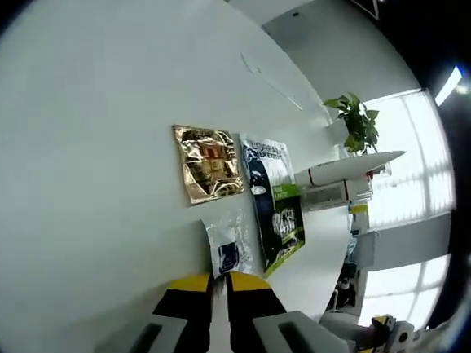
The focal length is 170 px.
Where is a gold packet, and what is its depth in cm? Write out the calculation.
Location: (209, 158)
Endpoints: (201, 129), (217, 198)
Size in the image = √((217 - 201)² + (198 - 129)²) = 71 px
True size ≈ 6.1 cm
Depth = focal length · true size / size in the image = 170 · 6.1 / 71 = 14.6 cm
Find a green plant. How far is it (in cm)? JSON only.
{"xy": [349, 105], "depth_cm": 68.6}
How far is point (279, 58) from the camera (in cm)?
50.4
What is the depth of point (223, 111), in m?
0.170
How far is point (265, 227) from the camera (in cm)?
16.9
